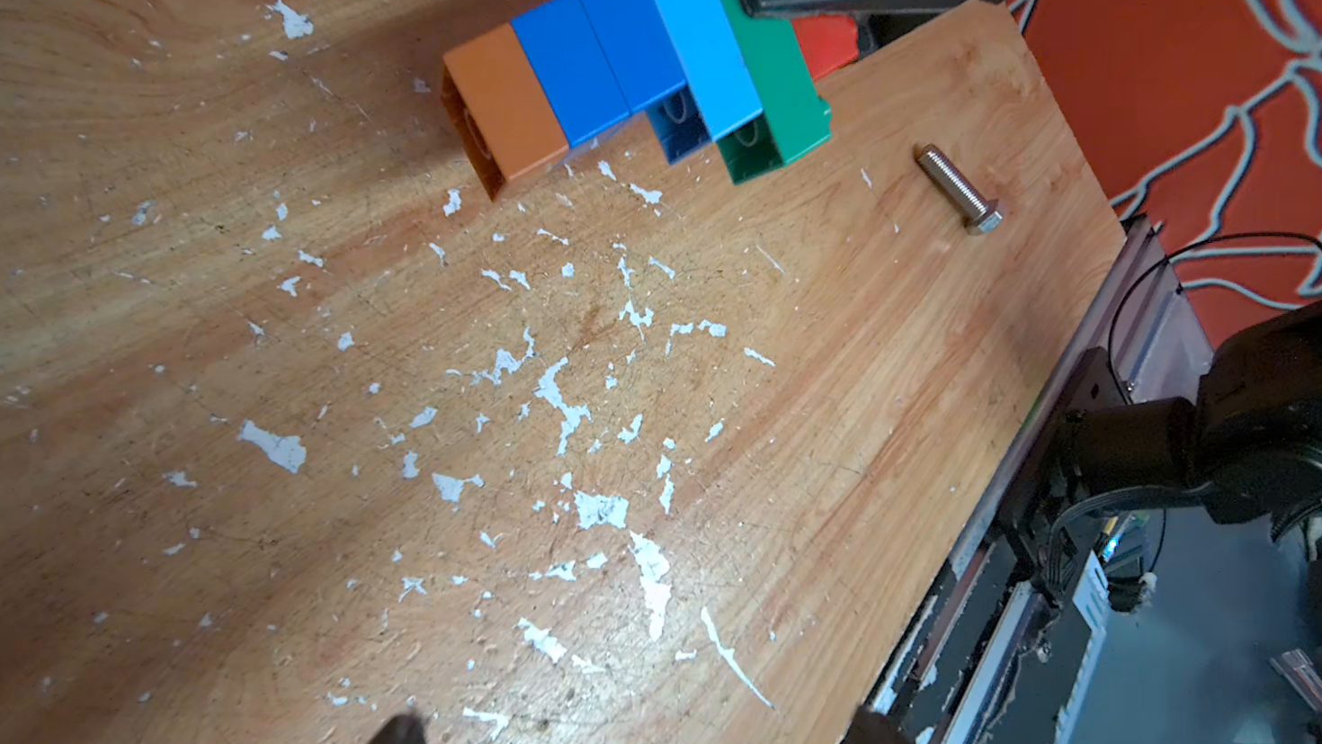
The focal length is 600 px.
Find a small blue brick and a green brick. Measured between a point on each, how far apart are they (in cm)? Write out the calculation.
Small blue brick: pixel (556, 31), depth ≈ 16.9 cm
Green brick: pixel (790, 129), depth ≈ 19.6 cm
Difference in the image plane ≈ 7.4 cm
Depth difference = 19.6 - 16.9 = 2.7 cm
Straight-line distance = sqrt(difference in the image plane^2 + depth difference^2) = sqrt(7.4^2 + 2.7^2) = 7.9 cm
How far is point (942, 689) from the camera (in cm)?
30.7
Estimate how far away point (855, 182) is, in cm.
35.7
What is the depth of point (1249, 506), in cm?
32.7
